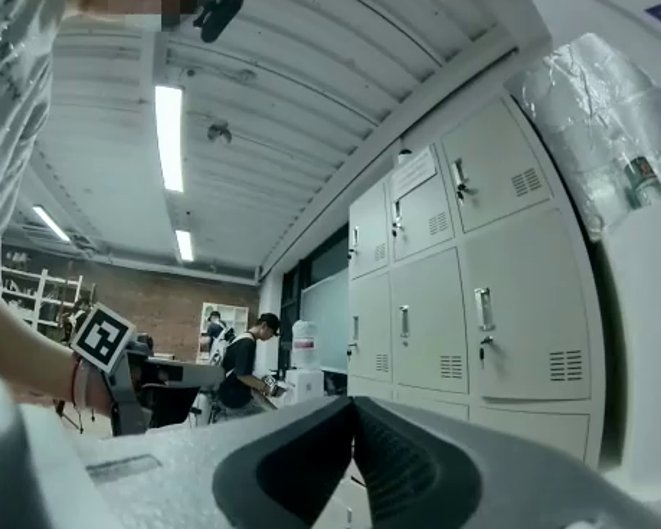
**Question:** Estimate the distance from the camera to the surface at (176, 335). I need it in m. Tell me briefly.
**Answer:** Approximately 4.28m.

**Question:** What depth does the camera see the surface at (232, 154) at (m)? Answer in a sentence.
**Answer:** It's 2.14m away.

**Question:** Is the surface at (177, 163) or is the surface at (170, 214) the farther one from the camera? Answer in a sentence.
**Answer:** The surface at (170, 214) is the more distant one.

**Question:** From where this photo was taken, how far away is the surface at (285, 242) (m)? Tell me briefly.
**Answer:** Estimated at 3.78m.

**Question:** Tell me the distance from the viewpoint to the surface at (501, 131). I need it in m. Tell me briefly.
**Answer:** 0.49m from the camera.

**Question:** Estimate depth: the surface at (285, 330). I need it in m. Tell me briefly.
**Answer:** 4.16m.

